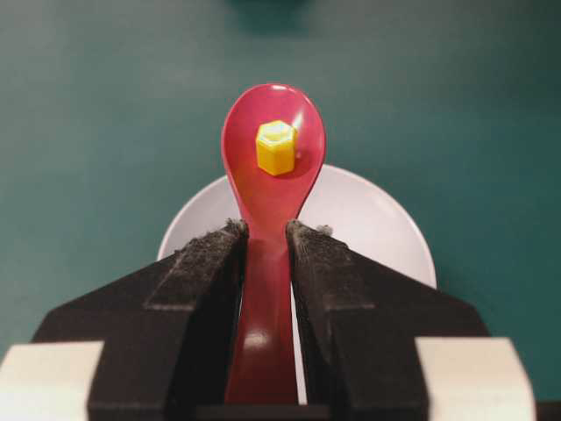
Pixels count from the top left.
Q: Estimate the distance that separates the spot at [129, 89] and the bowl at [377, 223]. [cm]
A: Looks like 25.6 centimetres.
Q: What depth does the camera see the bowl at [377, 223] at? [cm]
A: 35.5 centimetres, roughly.
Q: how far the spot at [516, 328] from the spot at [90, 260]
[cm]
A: Somewhere around 28.7 centimetres.
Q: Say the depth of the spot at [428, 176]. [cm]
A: 43.9 centimetres, roughly.
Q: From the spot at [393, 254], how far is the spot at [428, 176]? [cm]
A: Around 11.4 centimetres, point to point.
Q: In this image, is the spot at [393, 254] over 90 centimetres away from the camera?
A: no
